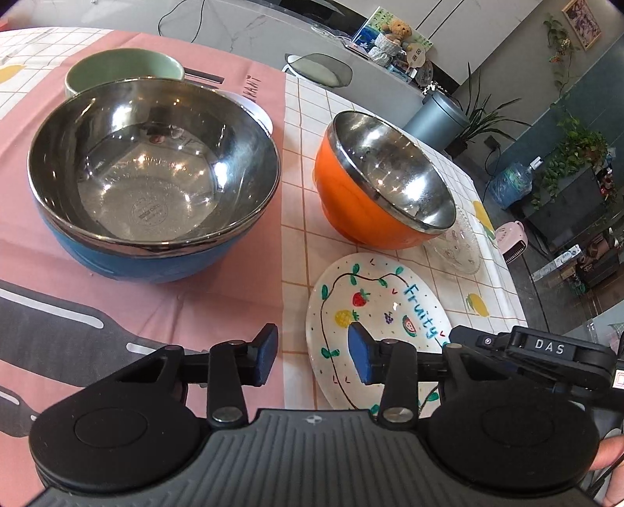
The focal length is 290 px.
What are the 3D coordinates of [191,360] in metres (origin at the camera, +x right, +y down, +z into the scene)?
(-0.040, 0.033, 0.085)

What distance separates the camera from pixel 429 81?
137.4 cm

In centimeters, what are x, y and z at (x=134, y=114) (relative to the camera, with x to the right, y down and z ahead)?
(-10.8, -8.9, 13.6)

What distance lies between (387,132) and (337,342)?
0.20 metres

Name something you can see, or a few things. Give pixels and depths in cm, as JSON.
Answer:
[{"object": "green bowl", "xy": [125, 70], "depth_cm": 17.8}, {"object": "blue bowl", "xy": [156, 261], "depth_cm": 9.7}, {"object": "fruit plate", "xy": [376, 308], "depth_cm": 23.7}, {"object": "pink cloth", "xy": [156, 304], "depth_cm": 15.1}]

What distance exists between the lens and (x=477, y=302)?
0.33 m

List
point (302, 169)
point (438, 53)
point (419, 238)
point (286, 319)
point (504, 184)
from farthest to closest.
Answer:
point (504, 184), point (438, 53), point (302, 169), point (419, 238), point (286, 319)

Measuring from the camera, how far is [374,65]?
119.0 cm

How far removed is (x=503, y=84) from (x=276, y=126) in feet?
6.53

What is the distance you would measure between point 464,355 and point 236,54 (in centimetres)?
149.9

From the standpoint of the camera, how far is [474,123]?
1.48 metres

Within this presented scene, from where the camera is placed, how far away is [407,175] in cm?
26.7

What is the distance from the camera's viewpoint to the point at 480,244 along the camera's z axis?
0.42 m

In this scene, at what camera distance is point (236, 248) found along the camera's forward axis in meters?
0.20

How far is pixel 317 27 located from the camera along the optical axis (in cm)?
116.3

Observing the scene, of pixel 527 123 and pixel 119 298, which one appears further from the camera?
pixel 527 123

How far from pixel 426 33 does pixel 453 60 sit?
0.25 metres

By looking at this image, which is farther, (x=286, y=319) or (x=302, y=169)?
(x=302, y=169)
